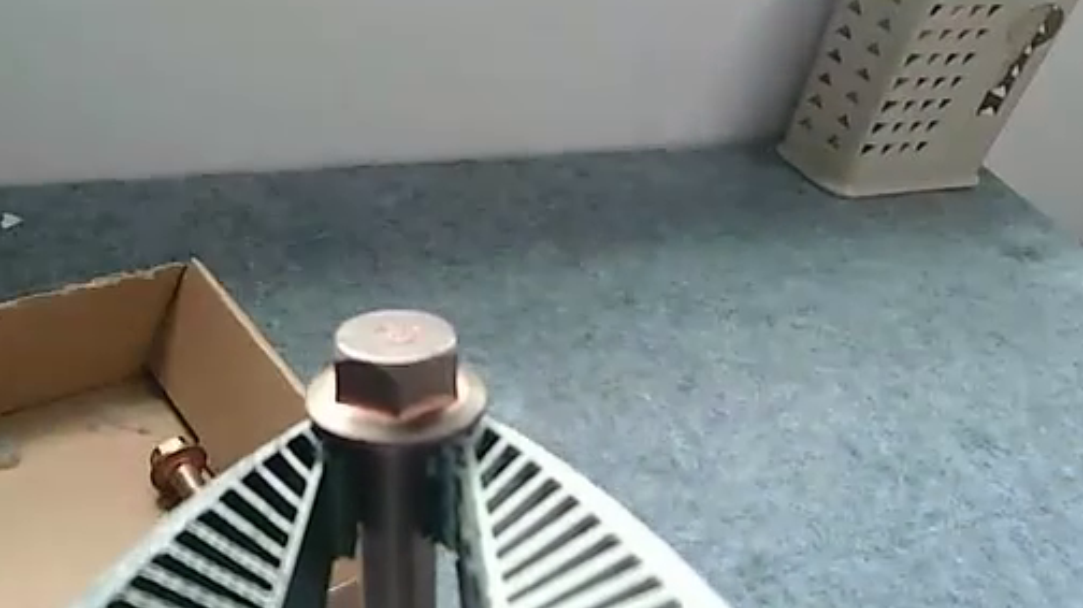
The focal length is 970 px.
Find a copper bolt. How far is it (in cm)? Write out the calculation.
Position in the image: (179, 465)
Opposite edges: (150, 482), (204, 455)
Apparent size = sqrt((204 - 150)^2 + (482 - 455)^2) = 60 px
Real size ≈ 2.0 cm
Distance from the camera = focal length * real size / apparent size = 970 * 2.0 / 60 = 32.3 cm
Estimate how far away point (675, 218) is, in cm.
57.3
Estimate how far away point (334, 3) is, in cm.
49.0
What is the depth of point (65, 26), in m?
0.444
